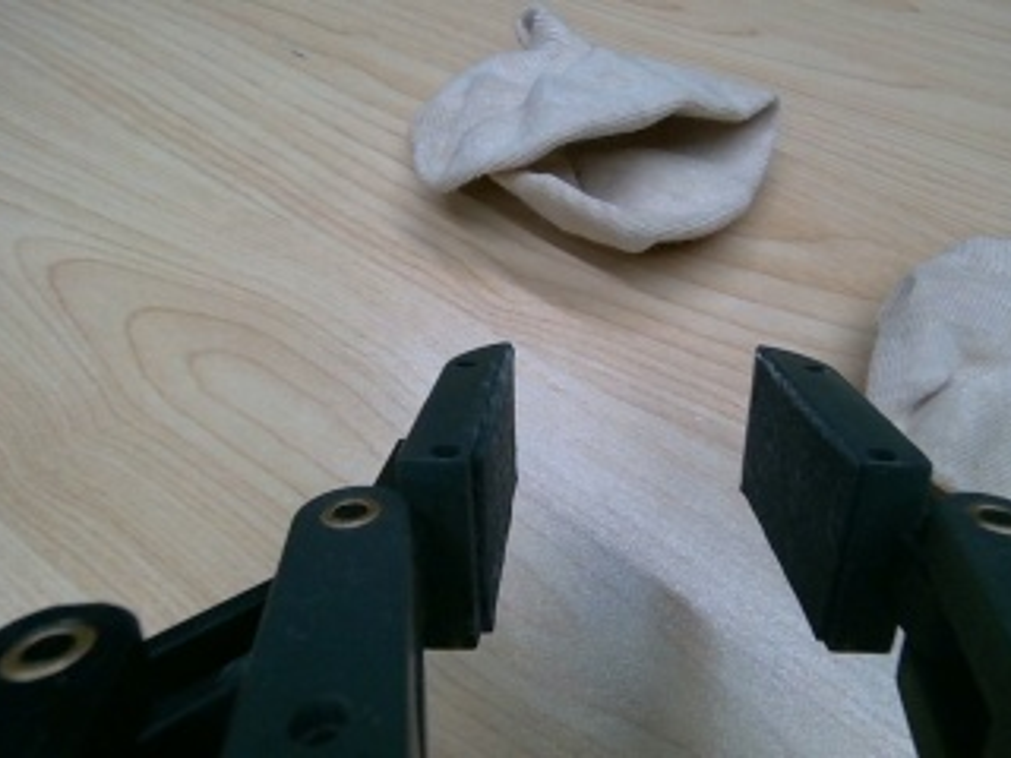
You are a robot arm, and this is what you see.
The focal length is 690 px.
The z-distance from the camera to the beige sock at [605, 153] is 18.9 cm.
At full length, the beige sock at [605, 153] measures close to 9.6 cm.
